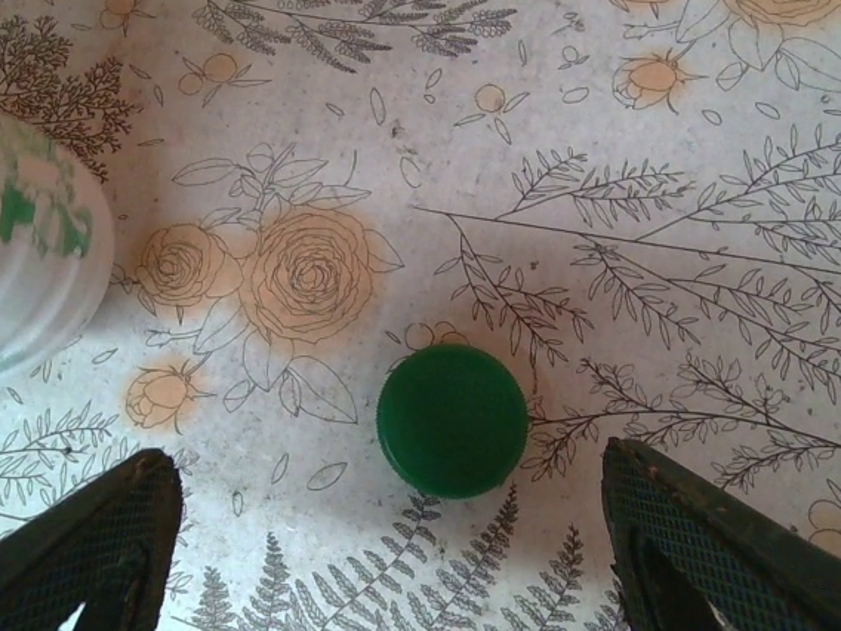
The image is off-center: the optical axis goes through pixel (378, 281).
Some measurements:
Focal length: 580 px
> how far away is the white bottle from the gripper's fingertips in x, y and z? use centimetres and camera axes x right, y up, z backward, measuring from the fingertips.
(-7.7, 4.5, -1.9)
